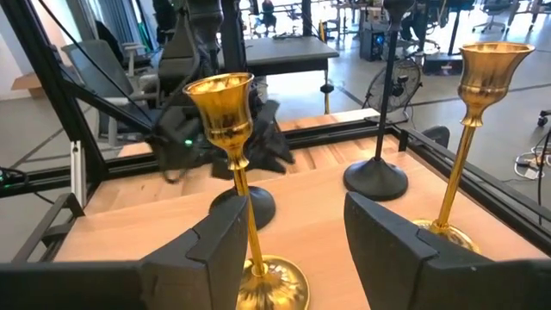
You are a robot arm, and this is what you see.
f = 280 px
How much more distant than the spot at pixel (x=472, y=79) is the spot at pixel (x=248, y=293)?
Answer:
4.3cm
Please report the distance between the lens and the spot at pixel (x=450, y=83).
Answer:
342.4cm
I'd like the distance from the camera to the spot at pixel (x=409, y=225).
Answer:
7.6cm
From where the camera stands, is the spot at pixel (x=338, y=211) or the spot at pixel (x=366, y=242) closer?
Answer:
the spot at pixel (x=366, y=242)
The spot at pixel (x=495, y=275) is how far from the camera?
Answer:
4.4cm
